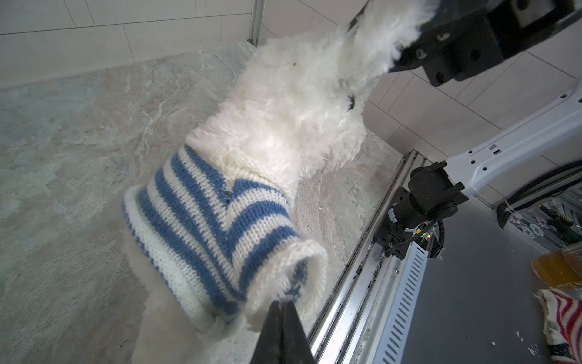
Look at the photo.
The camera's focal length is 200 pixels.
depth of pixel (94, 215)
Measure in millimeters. Around 323 mm
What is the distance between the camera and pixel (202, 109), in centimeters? Around 51.6 cm
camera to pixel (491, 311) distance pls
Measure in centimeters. Around 42.0 cm
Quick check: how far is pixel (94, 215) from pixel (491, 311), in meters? Around 0.766 m
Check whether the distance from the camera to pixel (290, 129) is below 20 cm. Yes
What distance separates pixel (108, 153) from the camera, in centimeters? Around 38.5 cm
